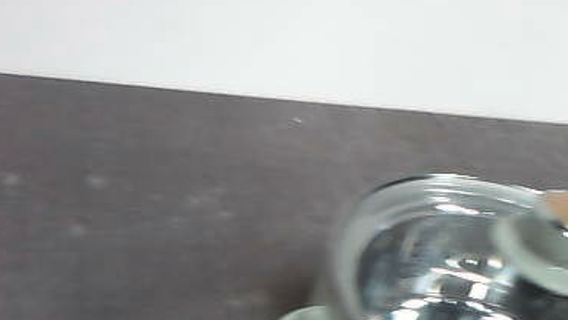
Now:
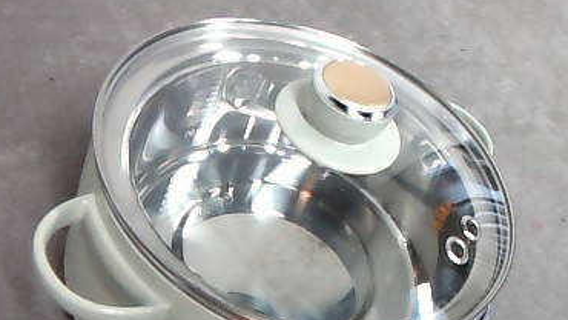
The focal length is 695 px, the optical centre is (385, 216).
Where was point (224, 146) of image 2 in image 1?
[437, 299]
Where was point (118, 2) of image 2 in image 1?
[340, 187]
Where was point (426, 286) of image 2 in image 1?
out of view
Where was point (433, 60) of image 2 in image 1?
out of view
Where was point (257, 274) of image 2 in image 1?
out of view
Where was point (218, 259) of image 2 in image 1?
out of view
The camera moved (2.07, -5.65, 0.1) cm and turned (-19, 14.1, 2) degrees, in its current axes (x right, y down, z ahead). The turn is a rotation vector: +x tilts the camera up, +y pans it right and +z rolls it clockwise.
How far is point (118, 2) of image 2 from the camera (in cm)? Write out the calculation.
In image 1: (340, 187)
Lens distortion: small
Corrected for the turn = (340, 187) rotated by (19, -14.1, -2) degrees = (144, -60)
Disparity in y = -60 - 2 = -62 px
Pixels from centre = -60 - 216 = -276 px
Depth = (focal length * move down - pixels from centre * move ahead) / disparity = (695 * (-5.65) - (-276) * 0.1) / (-62) = (-3926.75 - (-27.6)) / (-62) = -3899.15 / (-62) = 62.9 cm
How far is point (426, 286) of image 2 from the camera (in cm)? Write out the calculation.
In image 1: out of view, so can't triangulate
Depth by eye: about 42.4 cm
